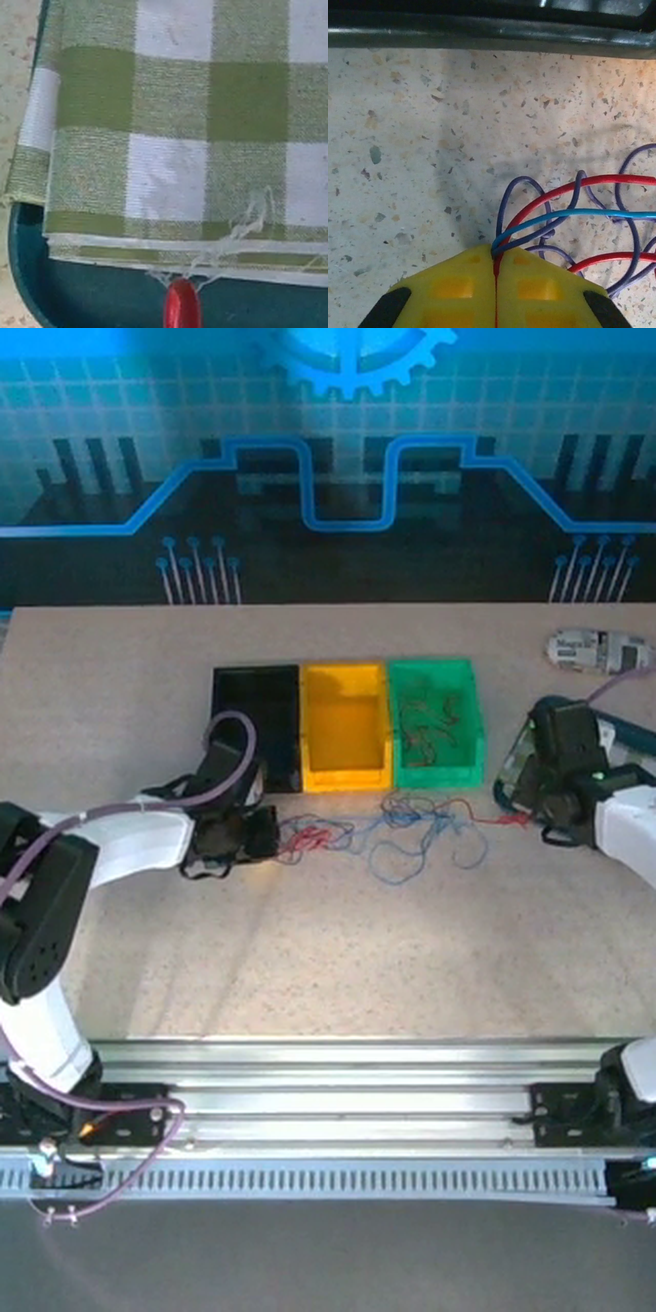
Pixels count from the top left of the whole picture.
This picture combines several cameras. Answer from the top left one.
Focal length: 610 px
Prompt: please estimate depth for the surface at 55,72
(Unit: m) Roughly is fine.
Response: 0.19m

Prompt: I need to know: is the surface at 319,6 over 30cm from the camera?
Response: Nope

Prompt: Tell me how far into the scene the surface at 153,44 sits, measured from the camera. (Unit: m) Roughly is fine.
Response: 0.19m

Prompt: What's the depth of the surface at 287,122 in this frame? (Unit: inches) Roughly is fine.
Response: 7in

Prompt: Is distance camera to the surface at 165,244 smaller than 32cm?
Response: Yep

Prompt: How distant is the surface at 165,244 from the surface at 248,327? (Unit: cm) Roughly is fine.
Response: 3cm

